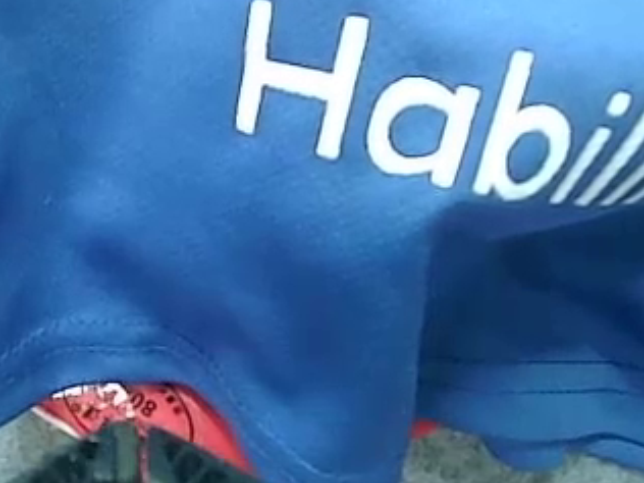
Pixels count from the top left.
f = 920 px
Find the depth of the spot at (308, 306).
14.3 cm
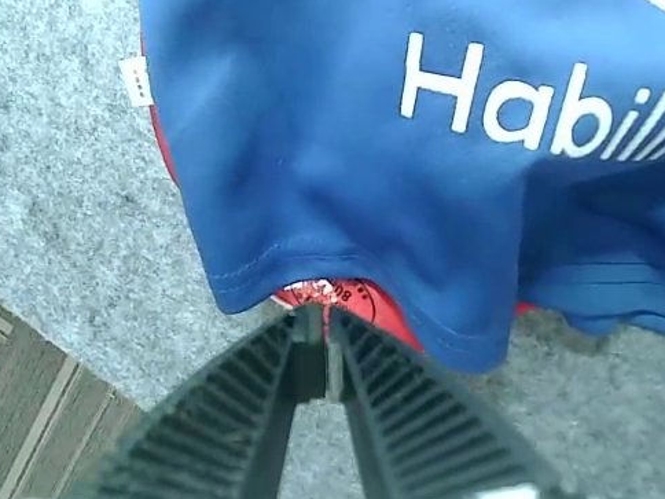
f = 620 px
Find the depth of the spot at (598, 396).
22.4 cm
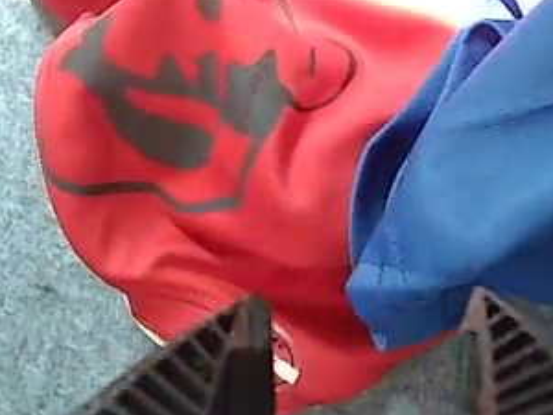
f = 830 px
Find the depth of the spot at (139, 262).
28.0 cm
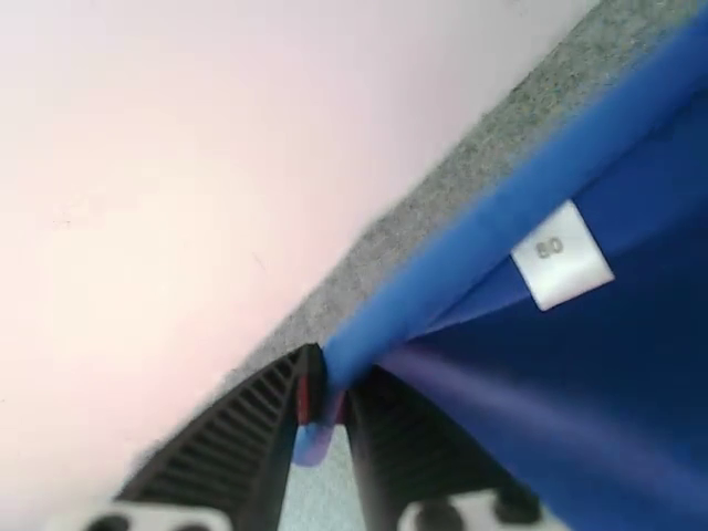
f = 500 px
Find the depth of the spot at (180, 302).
37.4 cm
